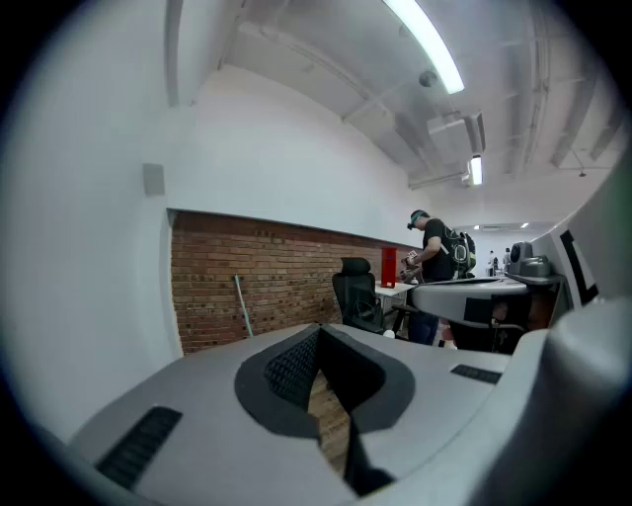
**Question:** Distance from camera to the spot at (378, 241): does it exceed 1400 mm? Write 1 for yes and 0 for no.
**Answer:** 1

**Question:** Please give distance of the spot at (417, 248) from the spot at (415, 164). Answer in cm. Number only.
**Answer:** 194.6

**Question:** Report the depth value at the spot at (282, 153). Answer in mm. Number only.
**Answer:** 1239

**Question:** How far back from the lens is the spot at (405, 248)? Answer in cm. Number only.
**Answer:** 297.2

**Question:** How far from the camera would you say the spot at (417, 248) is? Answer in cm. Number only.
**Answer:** 325.6

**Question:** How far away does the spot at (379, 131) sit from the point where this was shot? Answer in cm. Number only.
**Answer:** 191.0

